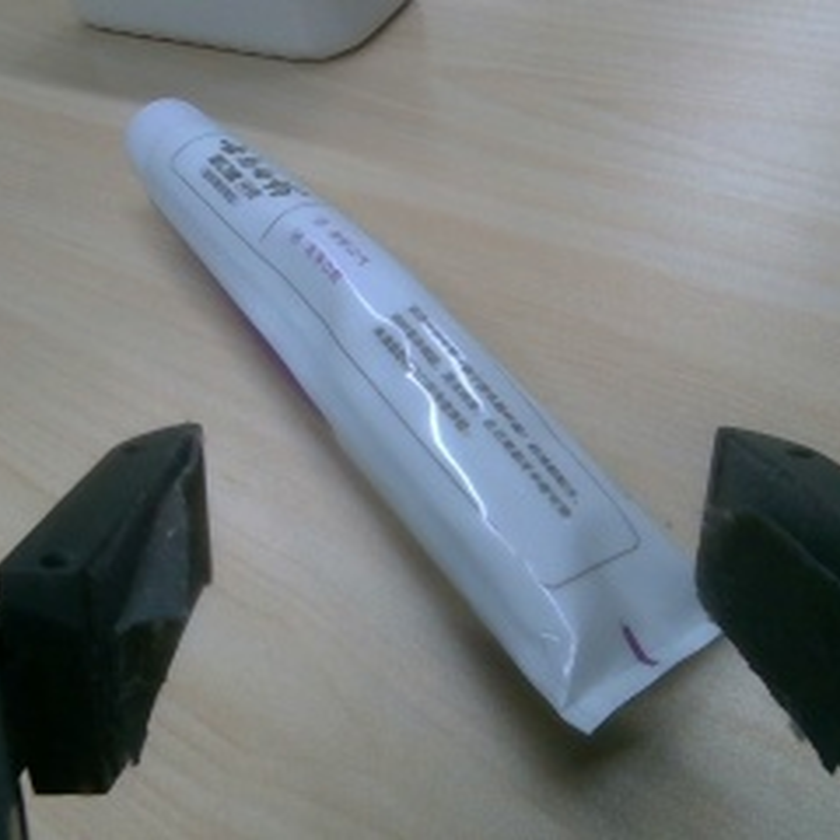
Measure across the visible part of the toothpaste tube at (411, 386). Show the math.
Physical size ≈ 3.2 cm
Edge pixels: (340, 444), (471, 339)
Size in pixels = √((471 − 340)² + (444 − 339)²) = 168 px
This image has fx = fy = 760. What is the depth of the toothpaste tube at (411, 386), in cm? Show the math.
Depth = focal length × physical size / size in pixels = 760 × 3.2 / 168 = 14.5 cm
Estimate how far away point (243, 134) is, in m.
0.25
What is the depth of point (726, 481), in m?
0.09
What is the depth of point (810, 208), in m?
0.19
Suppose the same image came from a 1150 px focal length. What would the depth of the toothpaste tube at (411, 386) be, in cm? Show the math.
Depth = focal length × physical size / size in pixels = 1150 × 3.2 / 168 = 21.9 cm
